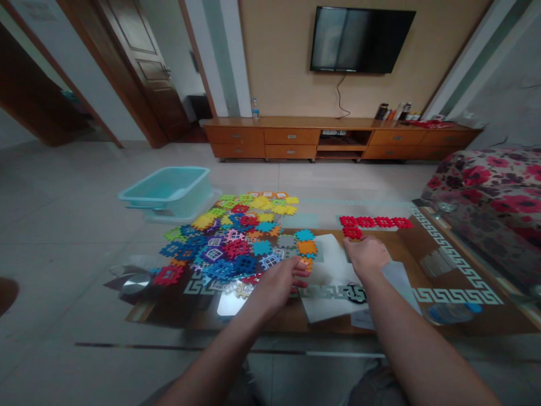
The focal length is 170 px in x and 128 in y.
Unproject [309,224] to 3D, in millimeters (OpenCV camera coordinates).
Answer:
(126, 95, 558)

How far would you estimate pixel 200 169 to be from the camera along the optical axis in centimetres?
63.2

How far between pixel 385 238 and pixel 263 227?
0.76 metres

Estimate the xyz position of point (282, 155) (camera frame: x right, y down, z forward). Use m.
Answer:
(0.126, -0.651, 1.809)

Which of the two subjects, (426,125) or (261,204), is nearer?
(261,204)

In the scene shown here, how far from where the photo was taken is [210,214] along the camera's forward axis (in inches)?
23.58

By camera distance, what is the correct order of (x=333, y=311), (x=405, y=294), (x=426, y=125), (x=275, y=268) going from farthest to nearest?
1. (x=426, y=125)
2. (x=405, y=294)
3. (x=333, y=311)
4. (x=275, y=268)

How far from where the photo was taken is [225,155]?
183.8cm

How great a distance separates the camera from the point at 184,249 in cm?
49.2

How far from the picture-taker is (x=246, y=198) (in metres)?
0.69

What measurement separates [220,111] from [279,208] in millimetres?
1809

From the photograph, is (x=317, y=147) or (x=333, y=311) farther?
(x=317, y=147)

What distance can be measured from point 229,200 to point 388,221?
577mm

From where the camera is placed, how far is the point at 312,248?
1.556 ft

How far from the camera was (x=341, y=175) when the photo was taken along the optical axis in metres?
1.69

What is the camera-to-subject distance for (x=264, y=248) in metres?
0.48

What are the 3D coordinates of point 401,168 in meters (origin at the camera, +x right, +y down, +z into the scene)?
(1.420, -0.492, 1.748)

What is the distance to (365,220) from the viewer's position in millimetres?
550

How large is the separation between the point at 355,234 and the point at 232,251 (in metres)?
0.36

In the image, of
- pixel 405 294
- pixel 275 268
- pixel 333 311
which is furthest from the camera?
pixel 405 294

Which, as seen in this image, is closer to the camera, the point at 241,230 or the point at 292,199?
the point at 241,230

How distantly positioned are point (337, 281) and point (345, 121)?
2022 mm

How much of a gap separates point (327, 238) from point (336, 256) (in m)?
0.11
